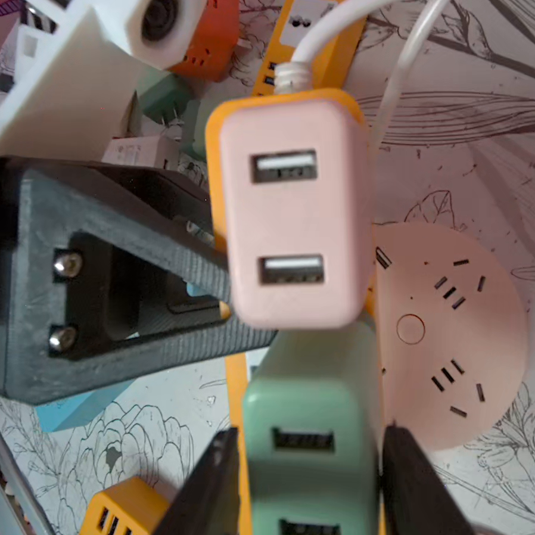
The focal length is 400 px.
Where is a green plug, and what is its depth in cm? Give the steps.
Position in the image: (313, 408)
Opposite edges: (246, 453), (378, 453)
Size in the image = 378 - 246 = 132 px
Real size: about 2.6 cm
Distance from the camera = focal length * real size / size in the image = 400 * 2.6 / 132 = 7.9 cm
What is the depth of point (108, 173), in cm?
13.8
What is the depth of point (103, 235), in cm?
10.9
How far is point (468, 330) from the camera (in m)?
0.199
